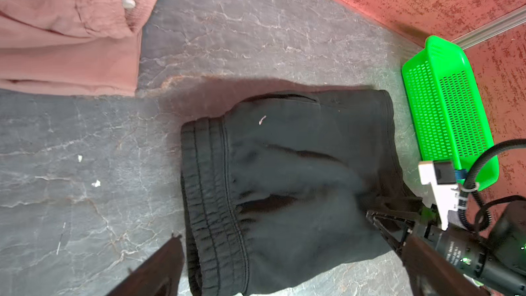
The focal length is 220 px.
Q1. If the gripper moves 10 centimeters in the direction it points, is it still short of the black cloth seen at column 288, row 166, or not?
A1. Yes

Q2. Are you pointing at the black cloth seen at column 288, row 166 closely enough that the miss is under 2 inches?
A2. No

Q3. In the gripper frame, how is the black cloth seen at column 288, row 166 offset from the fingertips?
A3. 0.4 centimeters left; 11.1 centimeters down; 19.9 centimeters forward

